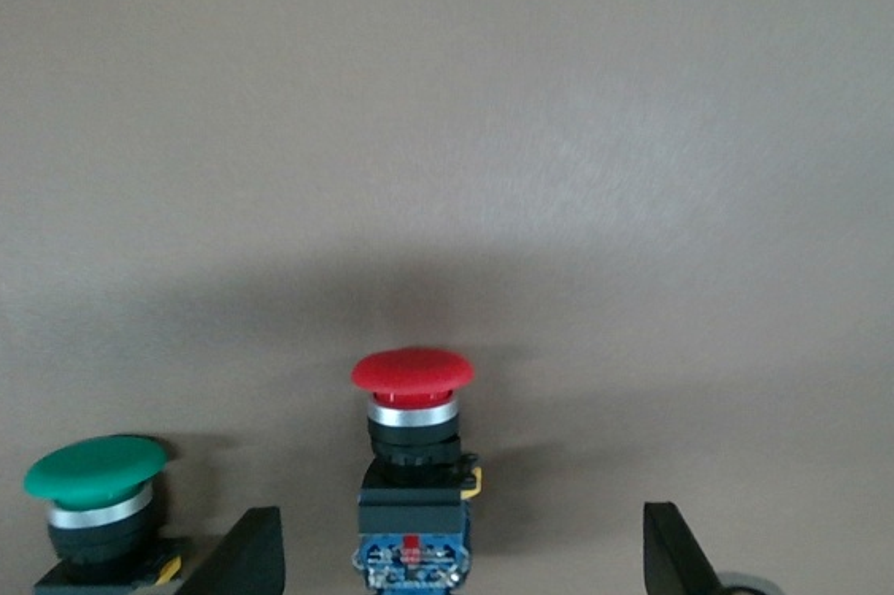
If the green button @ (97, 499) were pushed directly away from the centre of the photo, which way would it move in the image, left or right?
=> Left.
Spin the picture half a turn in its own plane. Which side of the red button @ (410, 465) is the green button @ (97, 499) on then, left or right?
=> Right.
